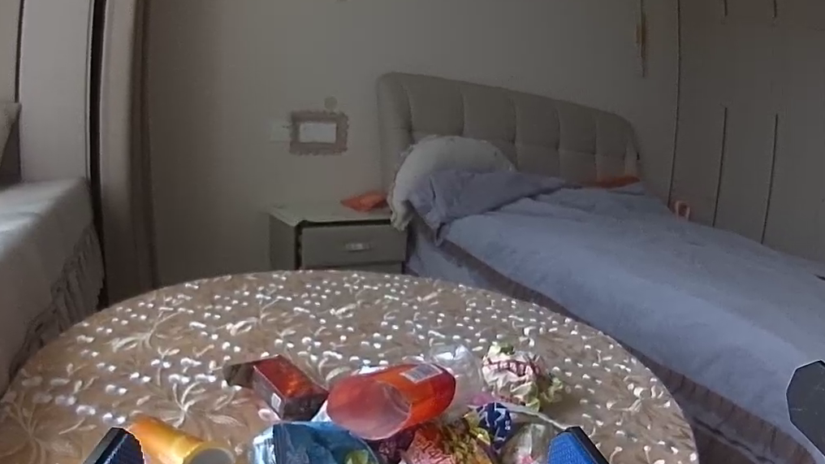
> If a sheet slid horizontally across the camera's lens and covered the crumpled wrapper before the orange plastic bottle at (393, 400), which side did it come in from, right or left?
right
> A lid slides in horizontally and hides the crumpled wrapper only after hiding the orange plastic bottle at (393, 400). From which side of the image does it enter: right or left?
left
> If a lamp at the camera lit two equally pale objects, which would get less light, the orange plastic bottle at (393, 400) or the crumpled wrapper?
the crumpled wrapper
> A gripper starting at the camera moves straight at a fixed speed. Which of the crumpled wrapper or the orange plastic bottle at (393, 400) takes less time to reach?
the orange plastic bottle
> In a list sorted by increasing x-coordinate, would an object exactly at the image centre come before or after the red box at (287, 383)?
after
